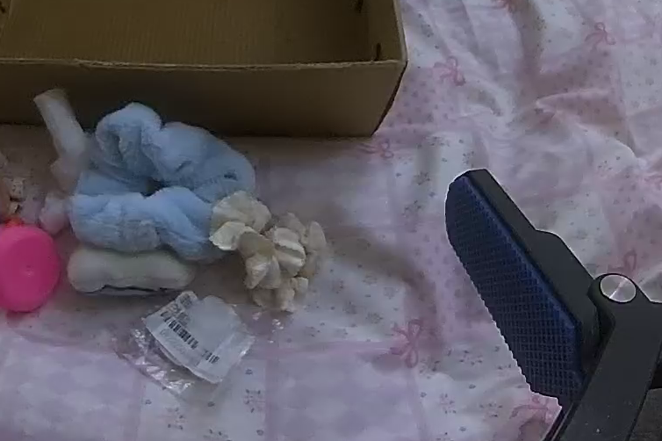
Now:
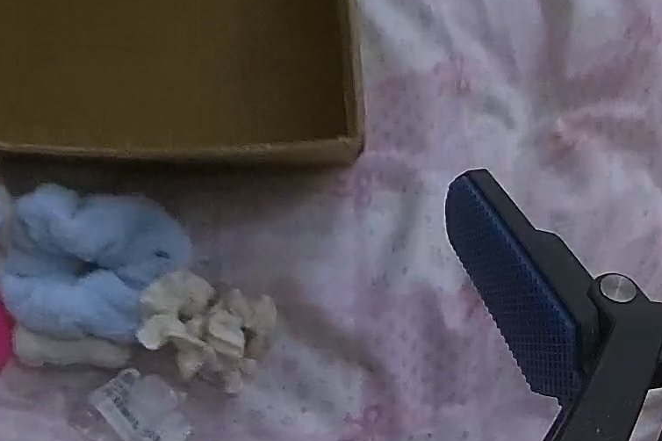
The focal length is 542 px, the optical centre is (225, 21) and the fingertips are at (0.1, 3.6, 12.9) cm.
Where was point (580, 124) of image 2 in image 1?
[555, 104]
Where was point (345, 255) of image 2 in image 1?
[379, 189]
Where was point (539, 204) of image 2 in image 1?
[530, 150]
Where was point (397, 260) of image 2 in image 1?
[424, 189]
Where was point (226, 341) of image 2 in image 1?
[289, 249]
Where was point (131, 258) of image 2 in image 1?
[202, 178]
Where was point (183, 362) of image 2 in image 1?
[253, 266]
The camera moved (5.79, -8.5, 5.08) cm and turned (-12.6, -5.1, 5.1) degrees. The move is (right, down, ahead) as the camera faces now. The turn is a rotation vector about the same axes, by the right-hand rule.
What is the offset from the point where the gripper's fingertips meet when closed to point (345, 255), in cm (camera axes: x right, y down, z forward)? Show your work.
Match in image 1: (379, 189)
Lens distortion: significant, but it mostly cancels in the depth
With the camera's turn undone = (379, 189) rotated by (12.6, 5.1, -5.1) degrees = (434, 52)
Disparity in y = 52 - 255 = -203 px
Pixels from centre = 52 - 21 = 31 px
Depth = (focal length × move down - pixels from centre × move ahead) / disparity = (542 × (-8.5) - 31 × 5.08) / (-203) = (-4607 - 157.48) / (-203) = -4764.48 / (-203) = 23.5 cm
Right of the camera ≈ 5.7 cm
Down from the camera ≈ 11.0 cm
From the fingertips = (right, down, depth) - fingertips = (5.7, 11.0, 23.5) - (0.1, 3.6, 12.9) = (5.6, 7.4, 10.6) cm
Between the fingers? no
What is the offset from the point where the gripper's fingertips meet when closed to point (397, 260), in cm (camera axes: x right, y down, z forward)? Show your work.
Match in image 1: (424, 189)
Lens distortion: significant, but it mostly cancels in the depth
With the camera's turn undone = (424, 189) rotated by (12.6, 5.1, -5.1) degrees = (481, 49)
Disparity in y = 49 - 260 = -211 px
Pixels from centre = 49 - 21 = 28 px
Depth = (focal length × move down - pixels from centre × move ahead) / disparity = (542 × (-8.5) - 28 × 5.08) / (-211) = (-4607 - 142.24) / (-211) = -4749.24 / (-211) = 22.5 cm
Right of the camera ≈ 8.0 cm
Down from the camera ≈ 11.1 cm
From the fingertips = (right, down, depth) - fingertips = (8.0, 11.1, 22.5) - (0.1, 3.6, 12.9) = (7.9, 7.5, 9.6) cm
Between the fingers? no
